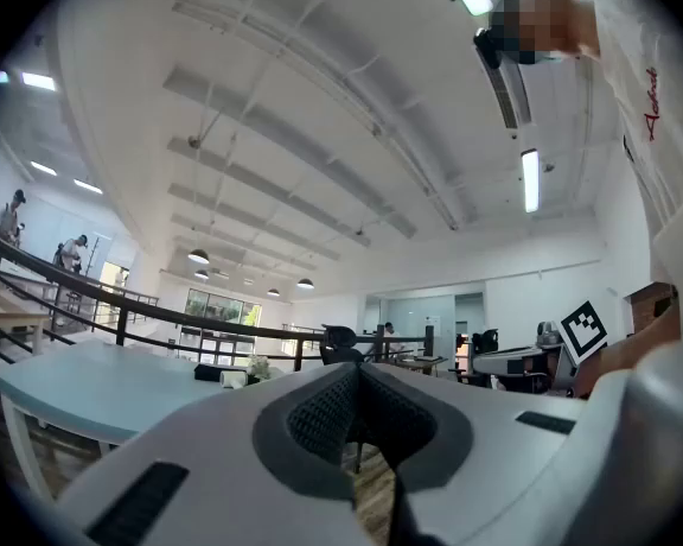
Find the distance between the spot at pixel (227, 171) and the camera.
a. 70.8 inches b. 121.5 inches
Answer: b
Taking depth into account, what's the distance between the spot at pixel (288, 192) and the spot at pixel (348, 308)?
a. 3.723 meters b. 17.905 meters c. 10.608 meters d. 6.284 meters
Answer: a
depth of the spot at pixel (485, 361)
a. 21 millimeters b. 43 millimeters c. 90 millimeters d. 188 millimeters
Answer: d
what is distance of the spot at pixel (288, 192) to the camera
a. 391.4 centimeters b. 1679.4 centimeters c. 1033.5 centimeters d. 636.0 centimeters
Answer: a
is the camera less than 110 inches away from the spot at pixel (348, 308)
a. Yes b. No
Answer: b
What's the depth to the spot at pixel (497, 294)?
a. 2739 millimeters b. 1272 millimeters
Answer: a
